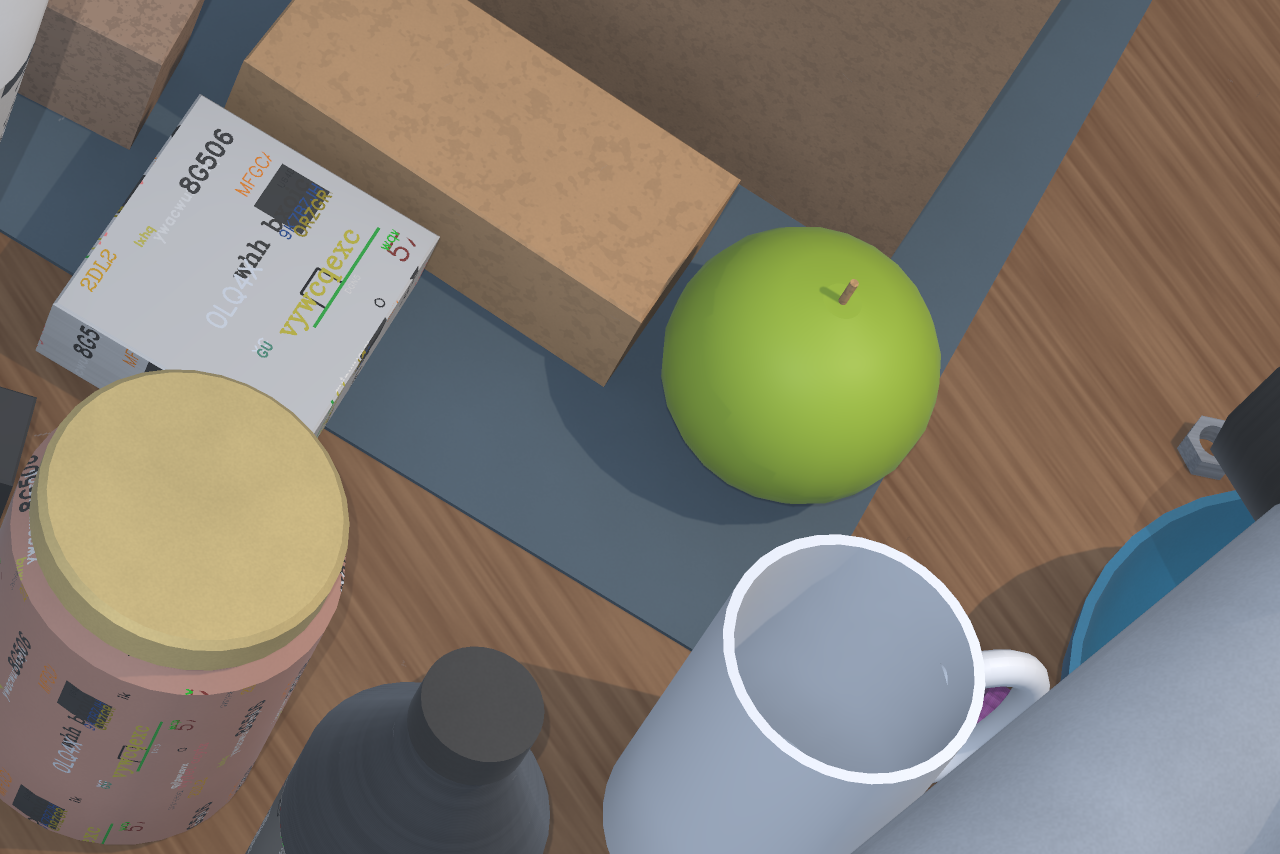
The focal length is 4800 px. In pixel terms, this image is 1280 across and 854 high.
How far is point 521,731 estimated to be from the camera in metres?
1.125

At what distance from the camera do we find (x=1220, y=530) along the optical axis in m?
1.374

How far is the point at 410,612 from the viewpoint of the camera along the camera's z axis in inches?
52.74

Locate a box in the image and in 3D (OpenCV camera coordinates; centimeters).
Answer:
(239, 271), at (-11.2, -4.3, 134.3)

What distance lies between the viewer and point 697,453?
1363mm

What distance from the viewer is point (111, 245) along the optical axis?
4.378 feet

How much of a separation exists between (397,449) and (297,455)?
14.9cm

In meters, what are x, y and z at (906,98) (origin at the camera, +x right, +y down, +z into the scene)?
(0.077, -0.094, 1.378)

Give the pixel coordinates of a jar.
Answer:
(160,602)

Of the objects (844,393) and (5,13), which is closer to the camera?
(5,13)

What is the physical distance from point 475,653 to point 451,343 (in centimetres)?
26.6

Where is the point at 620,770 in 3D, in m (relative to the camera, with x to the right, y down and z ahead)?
(-0.005, 0.094, 1.317)

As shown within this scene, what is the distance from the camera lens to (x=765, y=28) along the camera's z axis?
1.385 m

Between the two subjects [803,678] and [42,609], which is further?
[803,678]

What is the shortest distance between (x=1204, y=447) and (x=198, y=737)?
0.370 meters

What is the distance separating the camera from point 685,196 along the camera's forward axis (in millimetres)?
1386

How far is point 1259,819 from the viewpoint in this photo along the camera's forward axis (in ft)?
2.745

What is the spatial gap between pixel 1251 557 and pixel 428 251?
1.751 feet

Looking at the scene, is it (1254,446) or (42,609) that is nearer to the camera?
(1254,446)
